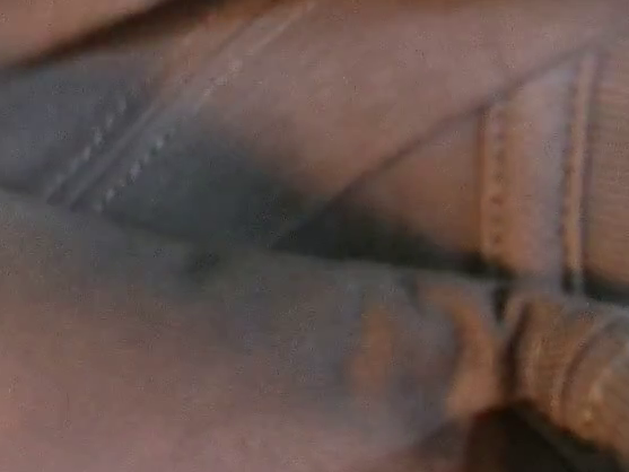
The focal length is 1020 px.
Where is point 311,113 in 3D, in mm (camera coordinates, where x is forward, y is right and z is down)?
(128, 0, -15)

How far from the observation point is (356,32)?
128mm

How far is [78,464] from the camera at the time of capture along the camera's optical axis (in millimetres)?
122

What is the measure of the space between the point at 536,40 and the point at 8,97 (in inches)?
2.58

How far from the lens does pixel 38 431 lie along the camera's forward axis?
121mm

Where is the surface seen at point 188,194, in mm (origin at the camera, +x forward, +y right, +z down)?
(127, -16, -5)

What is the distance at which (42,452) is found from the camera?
12.1 cm

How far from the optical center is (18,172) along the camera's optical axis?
0.13 metres

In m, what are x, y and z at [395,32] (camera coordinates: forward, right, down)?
(0.128, 0.010, -0.025)

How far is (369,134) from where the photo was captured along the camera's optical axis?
128mm

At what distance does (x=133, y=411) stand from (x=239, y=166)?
1.30 inches

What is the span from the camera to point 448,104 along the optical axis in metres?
0.13

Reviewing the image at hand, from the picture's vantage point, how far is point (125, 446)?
12.2cm

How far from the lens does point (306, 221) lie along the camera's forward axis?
5.11 inches

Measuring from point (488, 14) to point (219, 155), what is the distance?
37 mm
